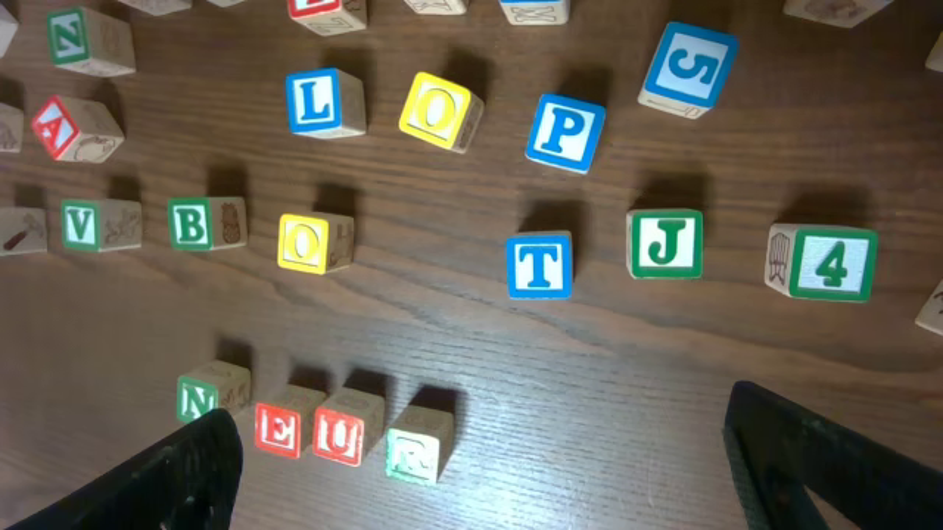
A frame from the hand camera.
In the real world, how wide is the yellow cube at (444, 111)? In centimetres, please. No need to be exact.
4cm
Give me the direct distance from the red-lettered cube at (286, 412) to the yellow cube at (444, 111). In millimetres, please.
191mm
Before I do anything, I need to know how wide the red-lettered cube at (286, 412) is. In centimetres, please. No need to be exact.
4cm
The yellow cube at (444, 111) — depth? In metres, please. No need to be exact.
0.23m
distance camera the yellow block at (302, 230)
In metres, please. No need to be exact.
0.26m
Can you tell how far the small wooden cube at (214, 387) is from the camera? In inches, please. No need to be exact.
11in
